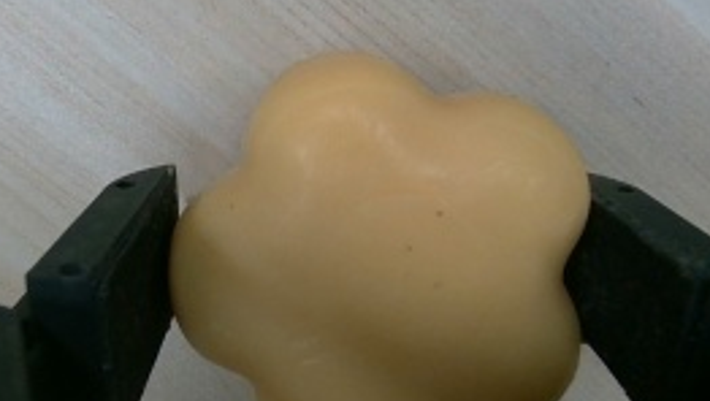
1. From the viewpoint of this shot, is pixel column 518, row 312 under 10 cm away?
yes
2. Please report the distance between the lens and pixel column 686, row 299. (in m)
0.071 m or so.
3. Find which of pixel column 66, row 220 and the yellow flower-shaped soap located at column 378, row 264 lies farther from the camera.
Probably pixel column 66, row 220.
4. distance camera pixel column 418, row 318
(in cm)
Pixel column 418, row 318 sits about 8.0 cm away.
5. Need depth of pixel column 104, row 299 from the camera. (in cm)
I'd say 6.6 cm.
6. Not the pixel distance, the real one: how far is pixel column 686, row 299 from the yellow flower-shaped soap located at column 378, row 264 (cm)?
Somewhere around 3.6 cm.
